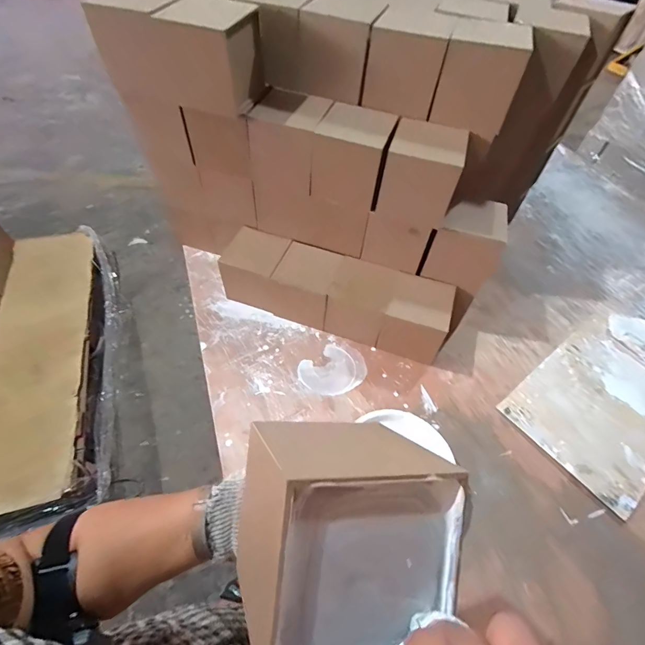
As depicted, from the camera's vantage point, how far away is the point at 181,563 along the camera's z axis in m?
0.29

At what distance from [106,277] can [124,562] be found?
1663mm

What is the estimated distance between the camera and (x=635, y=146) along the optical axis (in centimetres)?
169.8

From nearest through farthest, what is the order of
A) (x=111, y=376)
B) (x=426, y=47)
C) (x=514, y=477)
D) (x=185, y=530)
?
(x=185, y=530) → (x=426, y=47) → (x=514, y=477) → (x=111, y=376)

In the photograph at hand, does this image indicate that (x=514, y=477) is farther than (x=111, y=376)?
No

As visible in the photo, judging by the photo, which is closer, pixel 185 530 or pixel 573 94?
pixel 185 530

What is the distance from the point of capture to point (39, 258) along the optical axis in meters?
1.58

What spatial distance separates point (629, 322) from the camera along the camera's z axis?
769 mm

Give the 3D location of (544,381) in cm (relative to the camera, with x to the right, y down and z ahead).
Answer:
(41.3, 11.0, 68.5)

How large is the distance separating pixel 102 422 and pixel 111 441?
0.09 meters

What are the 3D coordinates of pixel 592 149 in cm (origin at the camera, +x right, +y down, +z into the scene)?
(135.0, -86.4, 184.5)

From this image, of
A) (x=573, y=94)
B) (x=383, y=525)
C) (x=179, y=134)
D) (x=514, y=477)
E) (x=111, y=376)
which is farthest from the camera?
(x=111, y=376)

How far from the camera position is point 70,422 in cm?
116.5

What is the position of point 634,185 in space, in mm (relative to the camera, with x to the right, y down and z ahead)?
(1493, -654, 1769)

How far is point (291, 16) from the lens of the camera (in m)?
0.53

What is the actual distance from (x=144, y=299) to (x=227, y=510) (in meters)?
1.59

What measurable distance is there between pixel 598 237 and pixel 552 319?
1.141ft

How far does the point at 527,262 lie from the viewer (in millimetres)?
878

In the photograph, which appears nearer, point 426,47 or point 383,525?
point 383,525

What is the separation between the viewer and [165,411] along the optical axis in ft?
4.30

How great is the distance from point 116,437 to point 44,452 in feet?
0.69

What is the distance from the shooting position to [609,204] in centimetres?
103.8

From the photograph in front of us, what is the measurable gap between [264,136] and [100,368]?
1.27 m
